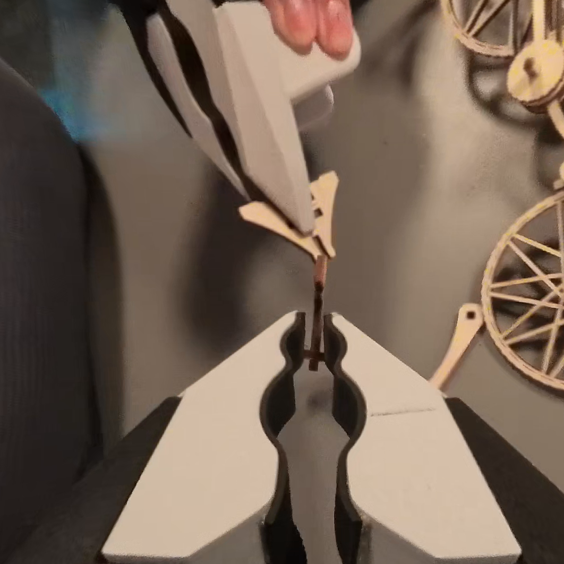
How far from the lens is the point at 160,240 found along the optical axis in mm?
264

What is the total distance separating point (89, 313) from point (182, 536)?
0.825ft

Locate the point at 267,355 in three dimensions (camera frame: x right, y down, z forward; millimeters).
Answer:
(-3, 20, 109)

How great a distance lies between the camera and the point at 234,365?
4.16 inches

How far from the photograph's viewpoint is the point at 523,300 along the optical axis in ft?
0.469

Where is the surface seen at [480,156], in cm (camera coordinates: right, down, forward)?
(7.8, -4.6, 17.2)

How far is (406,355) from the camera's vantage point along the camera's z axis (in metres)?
0.169

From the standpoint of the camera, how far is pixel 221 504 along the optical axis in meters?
0.067

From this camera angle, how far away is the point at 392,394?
92mm

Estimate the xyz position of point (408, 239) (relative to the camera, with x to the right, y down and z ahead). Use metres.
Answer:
(0.053, -0.015, 0.180)

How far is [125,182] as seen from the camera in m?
0.292

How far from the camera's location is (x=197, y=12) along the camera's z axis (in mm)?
142

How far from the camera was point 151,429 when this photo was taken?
86 millimetres
